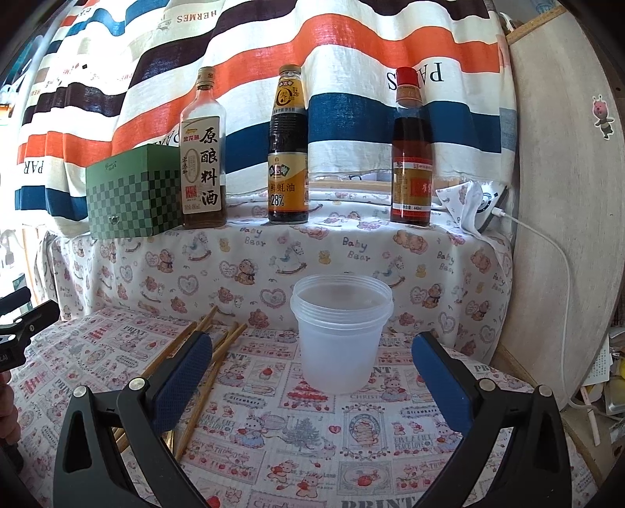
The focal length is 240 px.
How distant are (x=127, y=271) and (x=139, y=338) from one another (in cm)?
12.0

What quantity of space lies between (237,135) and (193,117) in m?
0.08

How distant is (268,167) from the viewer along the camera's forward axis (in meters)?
0.32

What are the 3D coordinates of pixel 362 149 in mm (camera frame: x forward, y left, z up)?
(281, -65, 148)

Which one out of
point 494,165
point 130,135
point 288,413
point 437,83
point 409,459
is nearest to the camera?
point 409,459

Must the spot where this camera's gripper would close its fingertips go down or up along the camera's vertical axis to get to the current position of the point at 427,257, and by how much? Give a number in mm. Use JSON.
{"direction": "up", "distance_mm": 45}

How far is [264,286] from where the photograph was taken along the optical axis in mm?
319

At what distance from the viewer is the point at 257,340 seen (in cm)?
31.1

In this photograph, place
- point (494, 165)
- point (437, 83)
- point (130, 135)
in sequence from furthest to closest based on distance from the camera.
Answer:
1. point (130, 135)
2. point (494, 165)
3. point (437, 83)

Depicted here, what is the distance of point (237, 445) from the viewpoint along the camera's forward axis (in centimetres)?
15.0

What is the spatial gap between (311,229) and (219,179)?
14.9 cm

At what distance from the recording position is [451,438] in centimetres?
14.4

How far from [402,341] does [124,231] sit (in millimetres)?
444

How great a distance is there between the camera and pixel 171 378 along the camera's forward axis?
0.06 m

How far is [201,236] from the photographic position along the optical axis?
0.30 meters

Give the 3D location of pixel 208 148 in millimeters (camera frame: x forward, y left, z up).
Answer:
(283, 144, 160)

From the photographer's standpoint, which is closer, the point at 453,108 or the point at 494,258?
the point at 453,108

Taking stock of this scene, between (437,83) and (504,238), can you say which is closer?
(437,83)

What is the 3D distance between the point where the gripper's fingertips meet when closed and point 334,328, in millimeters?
60

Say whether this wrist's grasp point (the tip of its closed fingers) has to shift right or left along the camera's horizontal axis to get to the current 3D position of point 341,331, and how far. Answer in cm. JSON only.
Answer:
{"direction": "right", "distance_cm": 2.2}

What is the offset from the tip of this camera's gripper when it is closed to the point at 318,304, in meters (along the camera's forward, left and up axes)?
(0.120, -0.005, -0.007)

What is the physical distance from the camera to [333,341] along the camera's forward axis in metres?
0.19

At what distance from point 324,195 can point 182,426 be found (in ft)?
1.26

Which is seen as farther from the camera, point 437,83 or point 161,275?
point 161,275

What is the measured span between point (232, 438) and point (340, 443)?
3.62 inches

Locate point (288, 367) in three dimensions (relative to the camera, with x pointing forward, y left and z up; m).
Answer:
(0.261, 0.028, -0.121)

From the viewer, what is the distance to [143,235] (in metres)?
0.28
